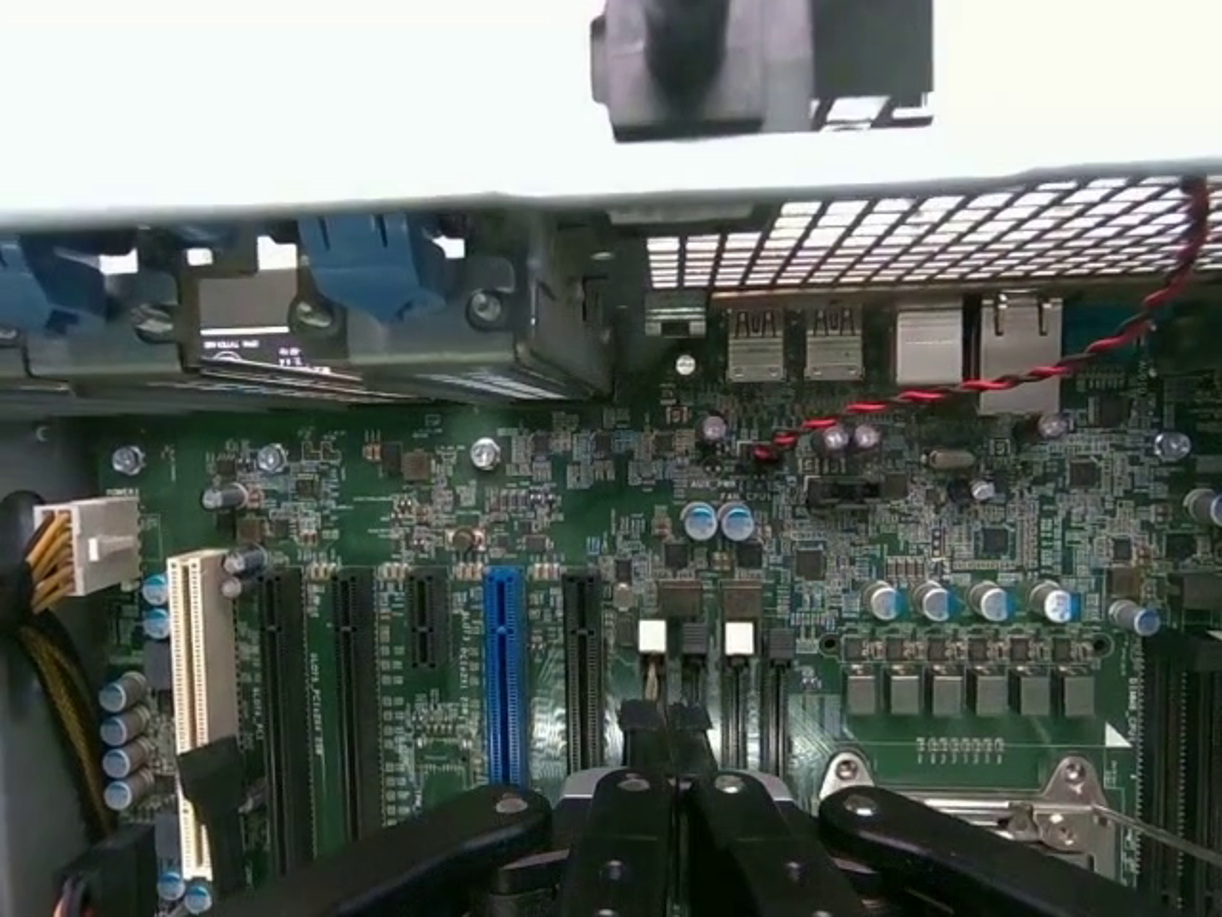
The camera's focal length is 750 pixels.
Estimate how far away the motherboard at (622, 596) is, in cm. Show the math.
Actual size: about 28.0 cm
Opposite edges: (115, 596), (1184, 596)
Size in the image = 1184 - 115 = 1069 px
Distance = focal length * actual size / size in the image = 750 * 28.0 / 1069 = 19.6 cm
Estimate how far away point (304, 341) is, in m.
0.088
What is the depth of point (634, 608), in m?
0.195
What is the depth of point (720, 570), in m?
0.193
